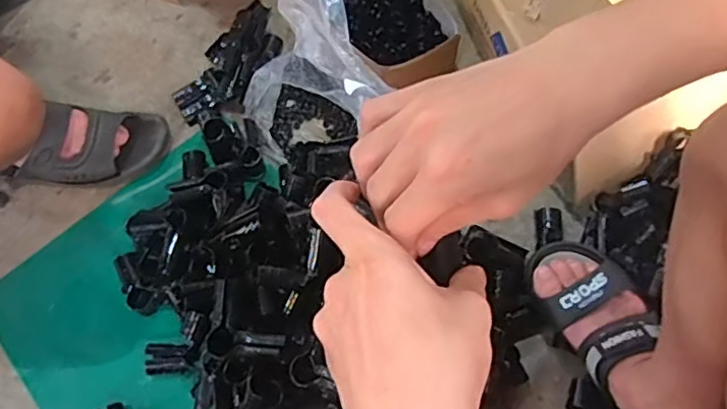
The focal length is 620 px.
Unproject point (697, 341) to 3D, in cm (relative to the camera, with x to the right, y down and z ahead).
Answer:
(27.3, 10.9, 53.0)

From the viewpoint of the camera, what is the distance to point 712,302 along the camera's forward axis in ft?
1.615

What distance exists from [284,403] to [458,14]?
1.965ft

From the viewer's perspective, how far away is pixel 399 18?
900 mm

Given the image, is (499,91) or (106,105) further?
(106,105)

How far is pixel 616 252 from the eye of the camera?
75.6cm

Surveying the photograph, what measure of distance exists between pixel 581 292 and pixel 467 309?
44.1cm

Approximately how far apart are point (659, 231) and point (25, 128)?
66.8 centimetres

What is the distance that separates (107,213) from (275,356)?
338mm

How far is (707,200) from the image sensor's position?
1.435ft

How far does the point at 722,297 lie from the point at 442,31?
0.537 metres

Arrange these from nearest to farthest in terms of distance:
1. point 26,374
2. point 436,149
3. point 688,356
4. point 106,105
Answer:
point 436,149, point 688,356, point 26,374, point 106,105

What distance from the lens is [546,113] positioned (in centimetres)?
31.1

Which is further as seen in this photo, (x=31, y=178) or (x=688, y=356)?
(x=31, y=178)

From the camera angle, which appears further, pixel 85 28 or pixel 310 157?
pixel 85 28

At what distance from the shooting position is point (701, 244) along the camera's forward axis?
18.25 inches

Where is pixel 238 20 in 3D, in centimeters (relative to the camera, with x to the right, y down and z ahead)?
(-19.4, -28.7, 93.7)

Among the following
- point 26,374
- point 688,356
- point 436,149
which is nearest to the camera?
point 436,149

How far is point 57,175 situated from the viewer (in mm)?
834

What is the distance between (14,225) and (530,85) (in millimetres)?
771

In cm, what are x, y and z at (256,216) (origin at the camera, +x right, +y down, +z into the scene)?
(-11.9, 1.1, 69.0)

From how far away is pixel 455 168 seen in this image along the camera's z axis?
0.986 feet

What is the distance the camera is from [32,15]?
0.979 metres
